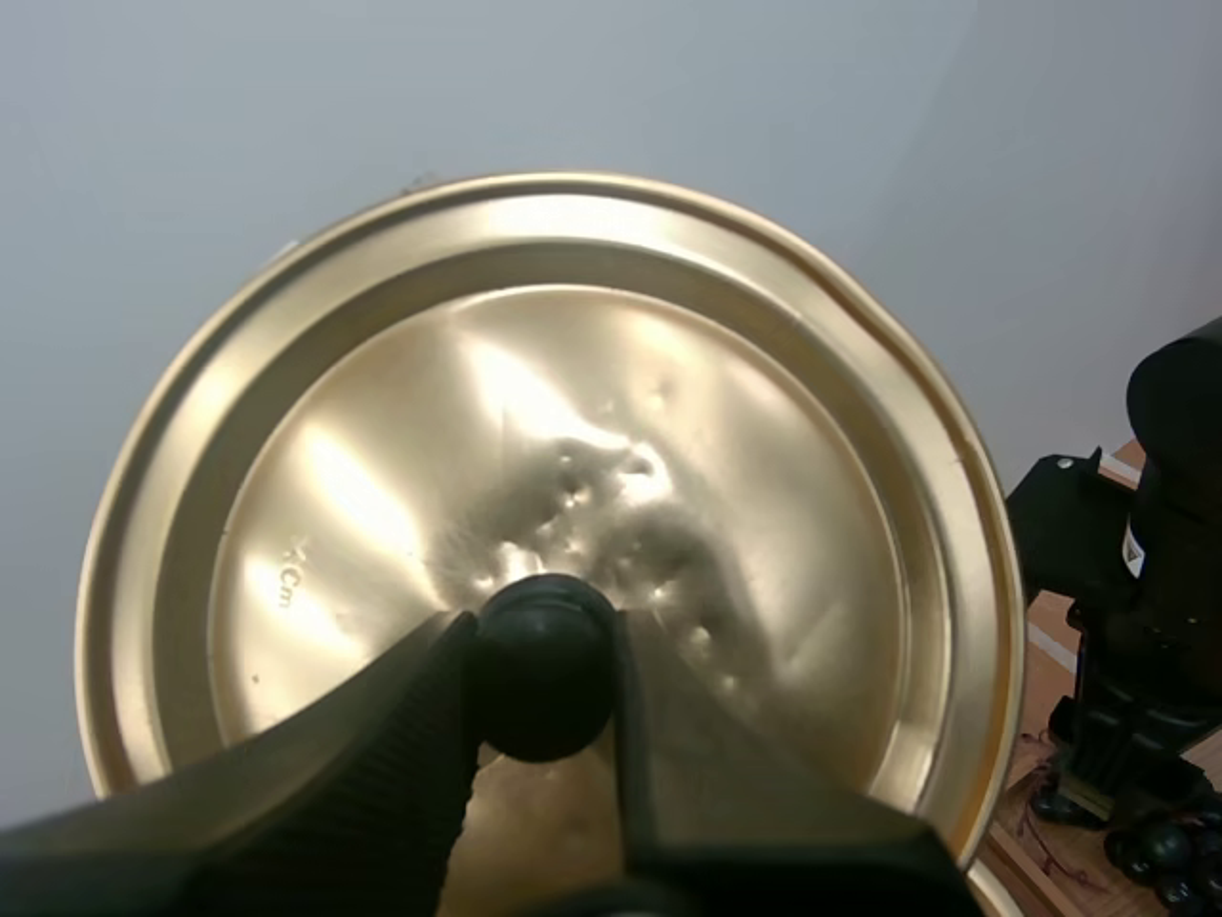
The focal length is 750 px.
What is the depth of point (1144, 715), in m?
0.31
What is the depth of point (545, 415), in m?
0.15
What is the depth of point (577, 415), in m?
0.15
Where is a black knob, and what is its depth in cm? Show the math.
Pixel: (545, 665)
Endpoints: (541, 575), (541, 761)
Apparent size = 761 - 575 = 186 px
Physical size ~ 3.0 cm
Distance = focal length * physical size / apparent size = 750 * 3.0 / 186 = 12.1 cm
